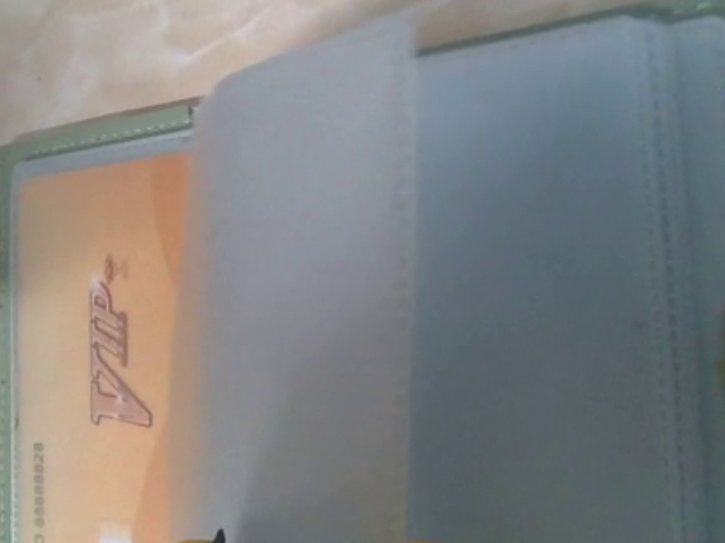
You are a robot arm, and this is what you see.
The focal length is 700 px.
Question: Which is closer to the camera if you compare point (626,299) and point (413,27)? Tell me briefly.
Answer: In the depth comparison of point (626,299) and point (413,27), the closer one is point (626,299).

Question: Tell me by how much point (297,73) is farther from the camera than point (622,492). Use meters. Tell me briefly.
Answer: Behind point (622,492), at a greater camera distance, sits point (297,73), by 0.029 m.

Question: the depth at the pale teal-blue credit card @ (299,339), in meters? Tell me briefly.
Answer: Along the camera's viewing axis, the pale teal-blue credit card @ (299,339) is 0.109 m out.

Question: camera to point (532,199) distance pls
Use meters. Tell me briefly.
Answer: The distance between the lens and point (532,199) is 0.098 m.

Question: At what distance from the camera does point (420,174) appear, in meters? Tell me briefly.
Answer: Point (420,174) is at a depth of 0.106 m.

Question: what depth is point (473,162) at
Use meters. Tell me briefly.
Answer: The distance from the camera to point (473,162) is 0.102 m.

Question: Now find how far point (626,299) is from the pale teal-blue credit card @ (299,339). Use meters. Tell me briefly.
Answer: Taking depth into account, the pale teal-blue credit card @ (299,339) and point (626,299) are 0.047 m apart.

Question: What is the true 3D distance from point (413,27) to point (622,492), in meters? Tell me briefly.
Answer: In the real scene, point (413,27) and point (622,492) are separated by 0.076 m, point to point.

